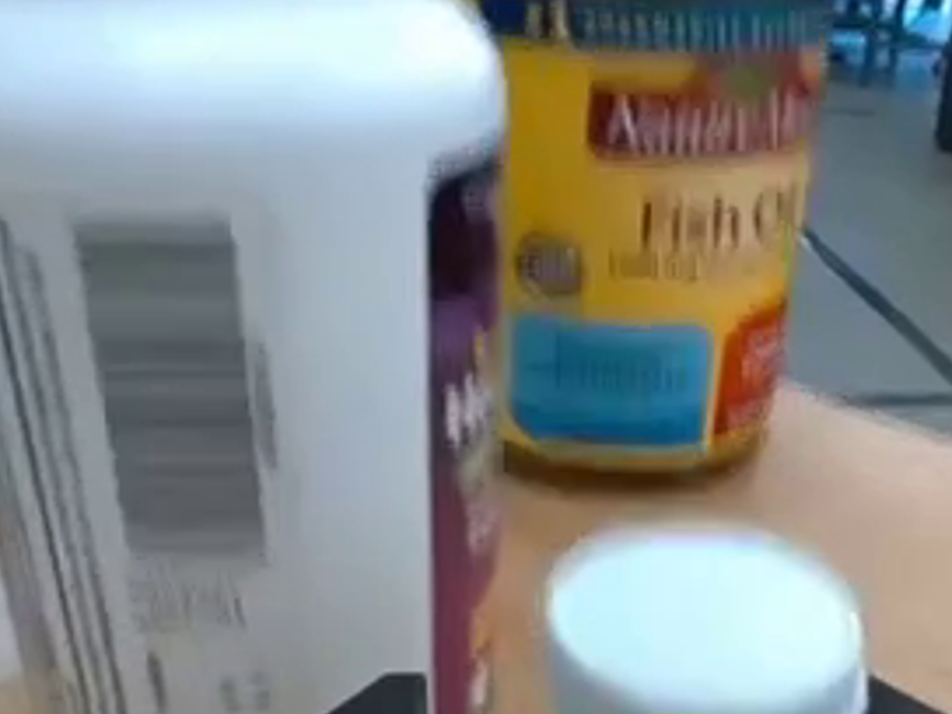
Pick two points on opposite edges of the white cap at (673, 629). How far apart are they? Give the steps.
Physical size ≈ 2.7 cm
Edge pixels: (548, 610), (863, 660)
Size in pixels = √((863 − 548)² + (660 − 610)²) = 319 px
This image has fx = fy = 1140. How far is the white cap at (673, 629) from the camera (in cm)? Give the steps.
Distance from the camera = focal length × physical size / size in pixels = 1140 × 2.7 / 319 = 9.6 cm
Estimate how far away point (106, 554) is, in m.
0.124
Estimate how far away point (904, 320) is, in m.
3.086
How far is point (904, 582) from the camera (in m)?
0.209
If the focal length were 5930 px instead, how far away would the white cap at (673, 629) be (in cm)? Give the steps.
Distance from the camera = focal length × physical size / size in pixels = 5930 × 2.7 / 319 = 50.2 cm
